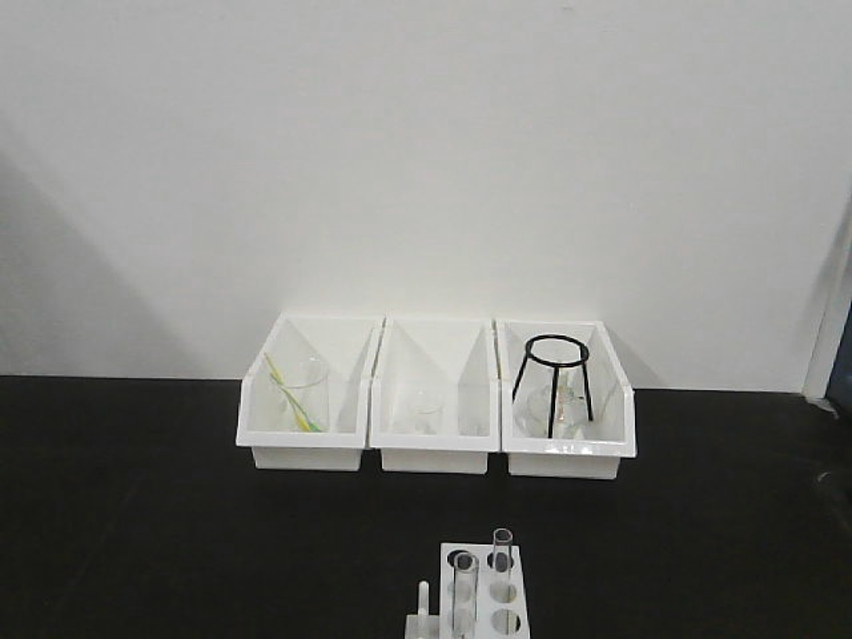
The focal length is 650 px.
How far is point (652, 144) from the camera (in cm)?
85.2
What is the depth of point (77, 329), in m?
0.99
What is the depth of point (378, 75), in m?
0.82
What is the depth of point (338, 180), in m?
0.88
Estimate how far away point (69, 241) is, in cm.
93.8
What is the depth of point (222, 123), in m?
0.86
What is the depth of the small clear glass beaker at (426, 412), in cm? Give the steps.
Endpoints: (408, 412), (443, 412)
Actual size ≈ 5.0 cm
Apparent size = 443 - 408 = 35 px
Depth = focal length · actual size / apparent size = 650 · 5.0 / 35 = 92.9 cm
